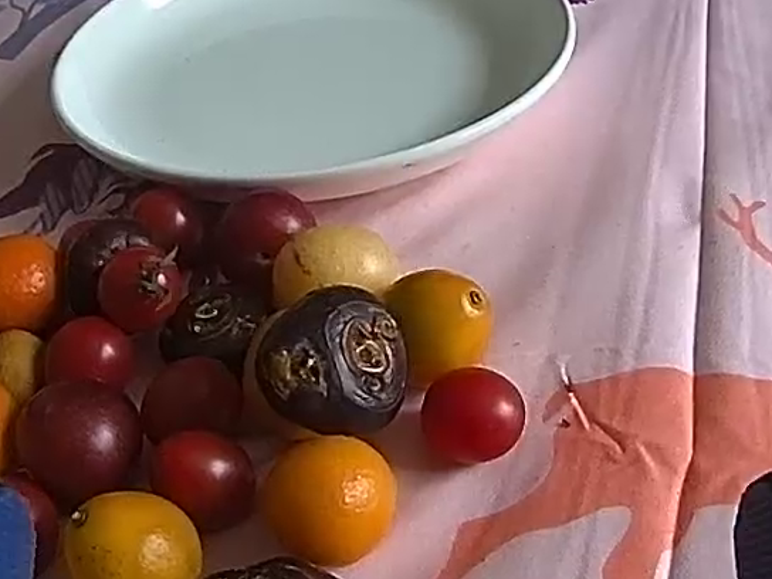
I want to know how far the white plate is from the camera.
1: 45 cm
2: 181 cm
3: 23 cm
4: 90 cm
1
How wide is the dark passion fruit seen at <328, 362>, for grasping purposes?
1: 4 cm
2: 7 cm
1
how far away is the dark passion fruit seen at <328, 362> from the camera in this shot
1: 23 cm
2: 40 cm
1
